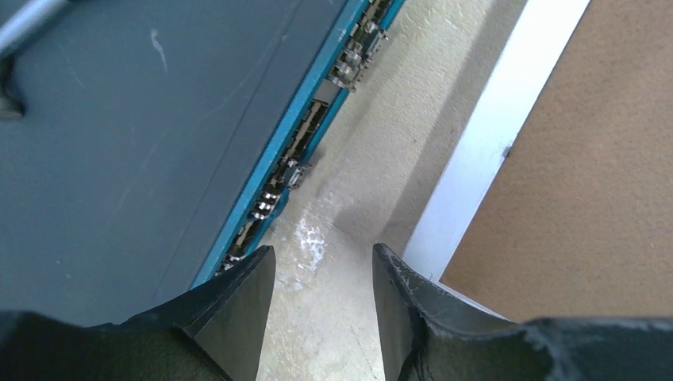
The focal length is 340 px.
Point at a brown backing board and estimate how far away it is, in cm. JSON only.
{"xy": [564, 253], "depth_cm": 14.3}
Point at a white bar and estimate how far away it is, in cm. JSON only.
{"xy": [548, 21], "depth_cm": 13.4}
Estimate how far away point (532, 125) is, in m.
0.141
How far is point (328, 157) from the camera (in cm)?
17.5
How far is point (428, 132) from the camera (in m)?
0.156
